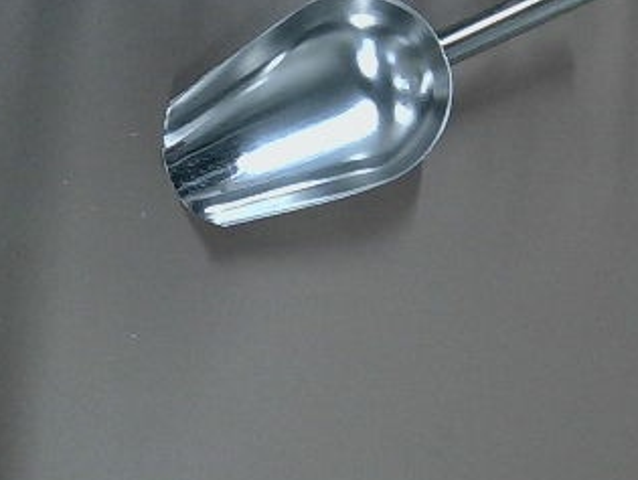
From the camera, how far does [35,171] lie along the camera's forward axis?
47.9cm

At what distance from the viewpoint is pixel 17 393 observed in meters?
0.466

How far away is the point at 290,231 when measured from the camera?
500 millimetres

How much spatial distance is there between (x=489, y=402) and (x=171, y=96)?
9.26 inches

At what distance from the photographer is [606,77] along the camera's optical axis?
0.541 meters

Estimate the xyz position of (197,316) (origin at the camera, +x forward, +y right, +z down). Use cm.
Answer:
(48.7, -6.4, 4.0)

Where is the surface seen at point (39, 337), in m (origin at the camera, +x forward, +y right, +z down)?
(0.471, -0.144, 0.050)

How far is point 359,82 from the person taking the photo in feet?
1.604

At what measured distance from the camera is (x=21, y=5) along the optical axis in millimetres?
487

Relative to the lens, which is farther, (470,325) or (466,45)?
(470,325)

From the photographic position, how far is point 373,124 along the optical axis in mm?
490

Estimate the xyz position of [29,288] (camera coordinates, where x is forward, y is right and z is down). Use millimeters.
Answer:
(472, -150, 25)

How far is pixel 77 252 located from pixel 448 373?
207mm

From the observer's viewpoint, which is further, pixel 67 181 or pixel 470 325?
pixel 470 325

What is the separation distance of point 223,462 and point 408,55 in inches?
8.99

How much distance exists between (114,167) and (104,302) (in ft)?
0.236

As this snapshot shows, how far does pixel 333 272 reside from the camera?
50.2 centimetres

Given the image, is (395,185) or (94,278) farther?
(395,185)

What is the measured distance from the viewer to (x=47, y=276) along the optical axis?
0.475 metres

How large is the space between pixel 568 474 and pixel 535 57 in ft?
0.743

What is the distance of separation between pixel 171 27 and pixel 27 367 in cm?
19.6
